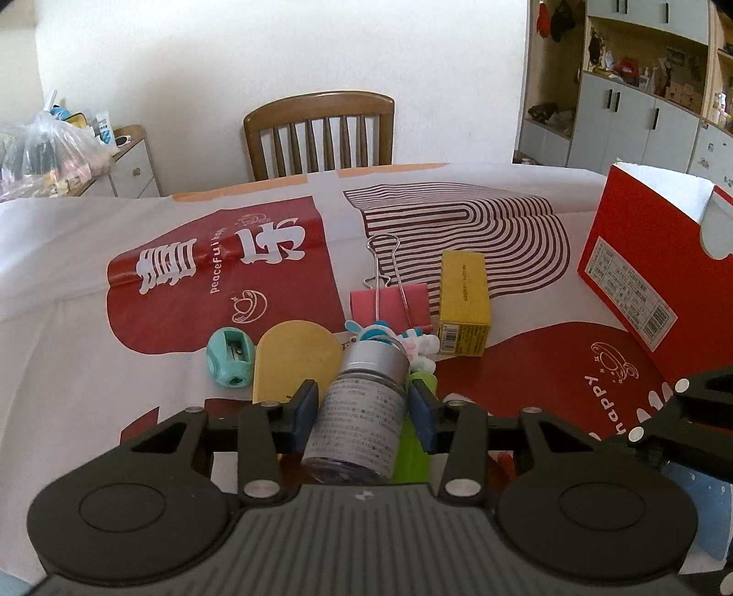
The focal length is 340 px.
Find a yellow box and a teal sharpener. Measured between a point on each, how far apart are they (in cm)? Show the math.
Yellow box: at (463, 303), depth ≈ 20.0 cm
Teal sharpener: at (229, 360), depth ≈ 18.2 cm
Offset across the image ≈ 13.9 cm
Depth offset = 20.0 - 18.2 = 1.8 cm
Straight-line distance = sqrt(offset across the image^2 + depth offset^2) = sqrt(13.9^2 + 1.8^2) = 14.0 cm
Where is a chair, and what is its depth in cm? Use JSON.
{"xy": [321, 133], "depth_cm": 96.3}
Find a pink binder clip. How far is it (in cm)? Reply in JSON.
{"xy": [390, 303], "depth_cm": 21.9}
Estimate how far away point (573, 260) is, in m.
0.283
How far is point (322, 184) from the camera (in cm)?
40.2
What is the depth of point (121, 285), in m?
0.266
